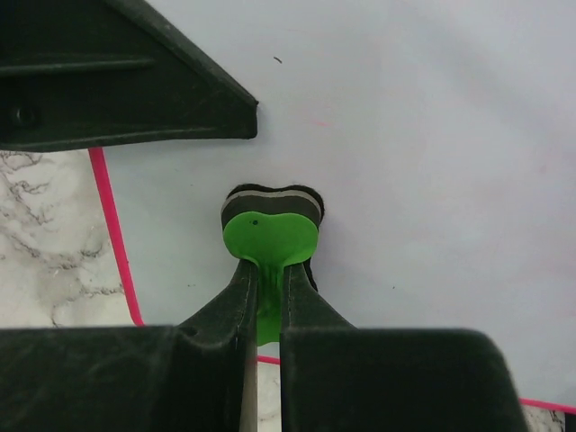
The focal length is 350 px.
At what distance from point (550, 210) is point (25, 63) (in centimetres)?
18.8

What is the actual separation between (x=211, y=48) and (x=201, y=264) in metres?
0.090

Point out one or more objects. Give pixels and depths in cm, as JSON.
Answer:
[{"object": "green eraser", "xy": [270, 236], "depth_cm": 12.4}]

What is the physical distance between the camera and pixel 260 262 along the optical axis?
12.6 centimetres

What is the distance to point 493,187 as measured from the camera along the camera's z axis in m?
0.134

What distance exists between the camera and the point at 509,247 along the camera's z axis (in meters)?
0.150

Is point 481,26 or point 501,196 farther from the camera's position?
point 501,196

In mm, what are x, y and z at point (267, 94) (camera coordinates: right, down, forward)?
(-7, -40, 115)

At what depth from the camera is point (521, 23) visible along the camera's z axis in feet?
0.337

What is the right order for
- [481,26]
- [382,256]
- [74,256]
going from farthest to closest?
[74,256], [382,256], [481,26]

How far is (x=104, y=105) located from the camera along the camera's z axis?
0.111 metres

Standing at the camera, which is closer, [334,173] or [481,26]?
[481,26]

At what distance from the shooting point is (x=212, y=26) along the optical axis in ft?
0.344

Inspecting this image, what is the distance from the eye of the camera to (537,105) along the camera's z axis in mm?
116

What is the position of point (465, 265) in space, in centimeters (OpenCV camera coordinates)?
(7.8, 2.1, 15.7)

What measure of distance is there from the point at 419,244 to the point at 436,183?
0.030 metres

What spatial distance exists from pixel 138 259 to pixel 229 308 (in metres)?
0.086

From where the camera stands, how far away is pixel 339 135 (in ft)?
0.403
